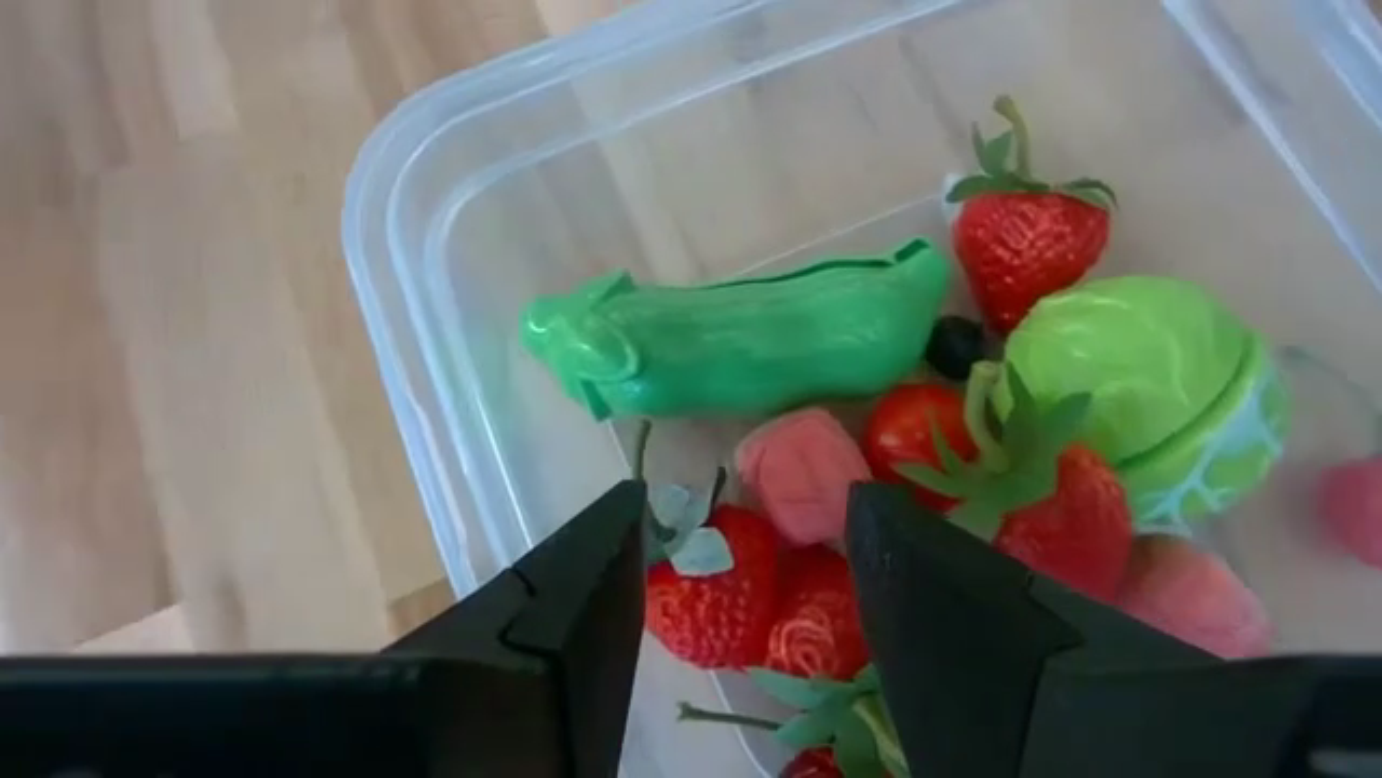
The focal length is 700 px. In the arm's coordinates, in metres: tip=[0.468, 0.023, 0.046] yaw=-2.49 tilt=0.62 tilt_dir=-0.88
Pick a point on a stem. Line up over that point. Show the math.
Stem: at (687, 714)
Where the gripper would land: (751, 537)
Error right in the picture ~ -0.014 m
Error up in the picture ~ -0.037 m
Picture right, in the arm's axes = (cos(yaw), sin(yaw)) = (cos(-2.49), sin(-2.49)) = (-0.795, -0.606)
Picture up, in the arm's axes = (-sin(yaw), cos(yaw)) = (0.606, -0.795)
Move = error right * picture right + error up * picture up = -0.014 * (-0.795, -0.606) + (-0.037) * (0.606, -0.795) = (-0.011, 0.038) m
Target = tip + move = (0.468, 0.023) + (-0.011, 0.038) = (0.457, 0.061) m
Distance to move = sqrt((-0.011)**2 + 0.038**2) = 0.040 m
Already lined up (within 0.02 m)? 0.040 >= 0.02, so no
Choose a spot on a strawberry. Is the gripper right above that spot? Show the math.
Strawberry: at (817, 649)
Where the gripper would land: (751, 537)
Error right in the picture ~ 0.012 m
Error up in the picture ~ -0.022 m
Picture right, in the arm's axes = (cos(yaw), sin(yaw)) = (cos(-2.49), sin(-2.49)) = (-0.795, -0.606)
Picture up, in the arm's axes = (-sin(yaw), cos(yaw)) = (0.606, -0.795)
Move = error right * picture right + error up * picture up = 0.012 * (-0.795, -0.606) + (-0.022) * (0.606, -0.795) = (-0.023, 0.010) m
Target = tip + move = (0.468, 0.023) + (-0.023, 0.010) = (0.445, 0.033) m
Distance to move = sqrt((-0.023)**2 + 0.010**2) = 0.025 m
Lined up (within 0.02 m)? 0.025 >= 0.02, so no
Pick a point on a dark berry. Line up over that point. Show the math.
Dark berry: at (957, 346)
Where the gripper would land: (751, 537)
Error right in the picture ~ 0.048 m
Error up in the picture ~ 0.044 m
Picture right, in the arm's axes = (cos(yaw), sin(yaw)) = (cos(-2.49), sin(-2.49)) = (-0.795, -0.606)
Picture up, in the arm's axes = (-sin(yaw), cos(yaw)) = (0.606, -0.795)
Move = error right * picture right + error up * picture up = 0.048 * (-0.795, -0.606) + 0.044 * (0.606, -0.795) = (-0.011, -0.064) m
Target = tip + move = (0.468, 0.023) + (-0.011, -0.064) = (0.457, -0.041) m
Distance to move = sqrt((-0.011)**2 + (-0.064)**2) = 0.065 m
Already lined up (within 0.02 m)? 0.065 >= 0.02, so no
